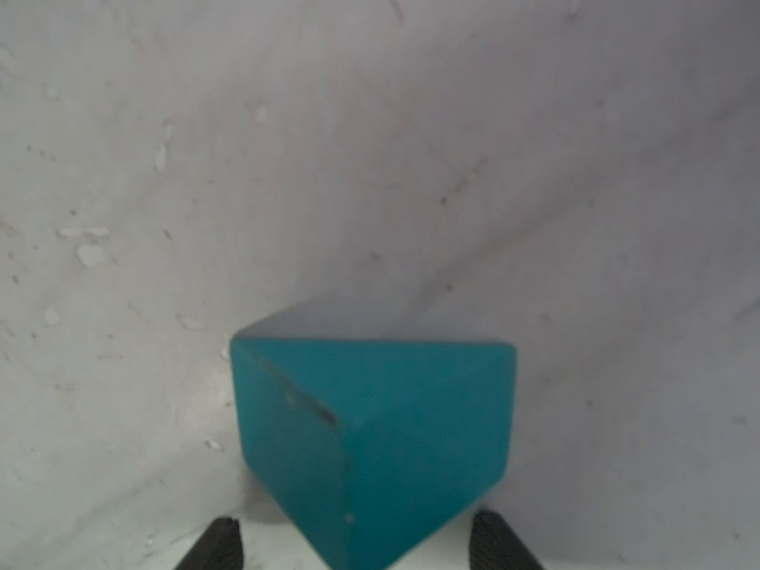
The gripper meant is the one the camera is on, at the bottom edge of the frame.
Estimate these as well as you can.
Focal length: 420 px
[request] What distance separates the teal triangle from the camera? Reply in plain English.
[reply] The camera is 2.5 inches from the teal triangle.
[request] Determine the vertical component, in the gripper camera image, of the teal triangle's offset from the gripper's pointing line. Reply in plain English.
[reply] Looks like 1.7 inches up.
